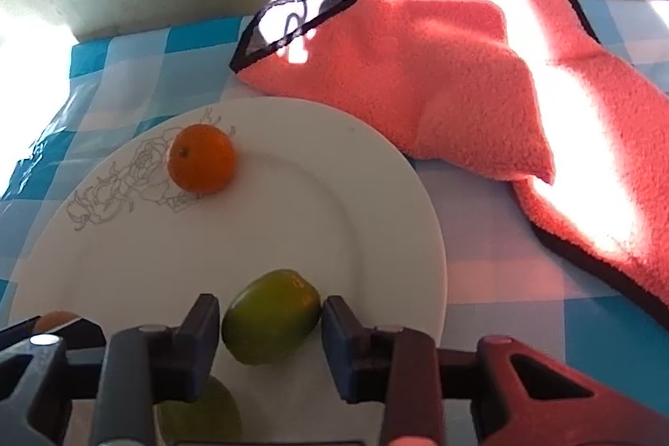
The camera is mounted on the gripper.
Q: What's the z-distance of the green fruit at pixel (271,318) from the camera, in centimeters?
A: Roughly 13.7 cm.
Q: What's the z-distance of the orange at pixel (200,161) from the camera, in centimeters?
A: Roughly 21.6 cm.
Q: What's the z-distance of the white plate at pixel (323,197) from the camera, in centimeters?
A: Roughly 20.2 cm.
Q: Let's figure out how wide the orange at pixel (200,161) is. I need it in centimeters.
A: Roughly 3.1 cm.
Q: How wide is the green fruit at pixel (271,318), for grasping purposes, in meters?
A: Roughly 0.032 m.
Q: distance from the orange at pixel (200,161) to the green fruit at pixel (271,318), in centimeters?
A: Roughly 9.7 cm.
